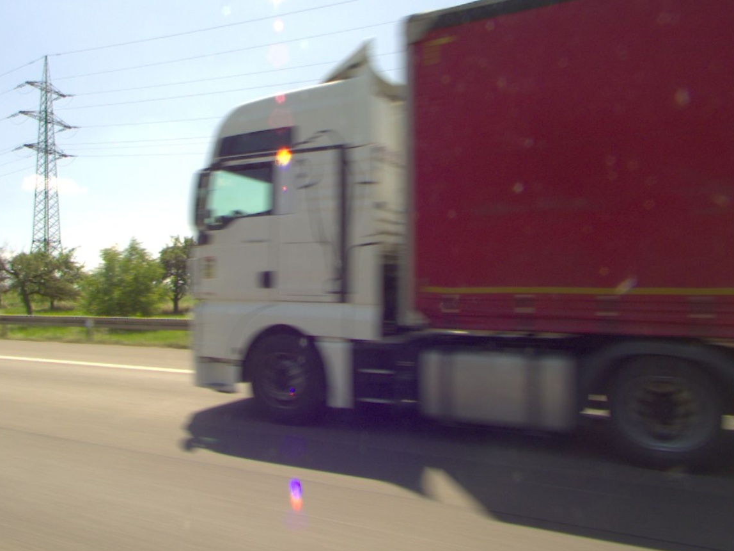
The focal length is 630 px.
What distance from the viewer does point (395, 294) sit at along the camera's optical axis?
20.7 feet

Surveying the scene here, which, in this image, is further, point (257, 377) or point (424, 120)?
point (257, 377)

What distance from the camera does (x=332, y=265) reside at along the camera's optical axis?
664 centimetres

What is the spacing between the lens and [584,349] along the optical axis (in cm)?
621

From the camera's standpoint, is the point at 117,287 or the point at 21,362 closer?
the point at 21,362

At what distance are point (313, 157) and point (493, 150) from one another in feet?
6.35

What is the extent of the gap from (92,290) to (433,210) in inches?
1393

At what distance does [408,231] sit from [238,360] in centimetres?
246

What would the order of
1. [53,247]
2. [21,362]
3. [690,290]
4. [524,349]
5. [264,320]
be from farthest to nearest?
[53,247] → [21,362] → [264,320] → [524,349] → [690,290]

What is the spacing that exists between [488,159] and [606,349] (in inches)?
80.5

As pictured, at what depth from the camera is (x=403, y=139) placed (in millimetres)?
6381

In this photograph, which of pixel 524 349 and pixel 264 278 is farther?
pixel 264 278

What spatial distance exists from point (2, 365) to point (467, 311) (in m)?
9.89

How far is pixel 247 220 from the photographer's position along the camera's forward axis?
696cm

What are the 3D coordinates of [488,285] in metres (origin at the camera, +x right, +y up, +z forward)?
(1.05, -0.09, 5.72)

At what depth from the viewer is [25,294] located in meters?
42.2

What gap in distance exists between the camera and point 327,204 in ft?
22.0

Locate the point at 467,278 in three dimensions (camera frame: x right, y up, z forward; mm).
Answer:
(923, -24, 6034)

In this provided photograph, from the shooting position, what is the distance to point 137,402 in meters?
7.96

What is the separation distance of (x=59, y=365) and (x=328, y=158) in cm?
824

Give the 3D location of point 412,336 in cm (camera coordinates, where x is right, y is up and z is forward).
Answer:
(44, -58, 628)

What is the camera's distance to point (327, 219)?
671 cm

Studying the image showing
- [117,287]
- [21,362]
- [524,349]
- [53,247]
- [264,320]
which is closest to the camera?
[524,349]
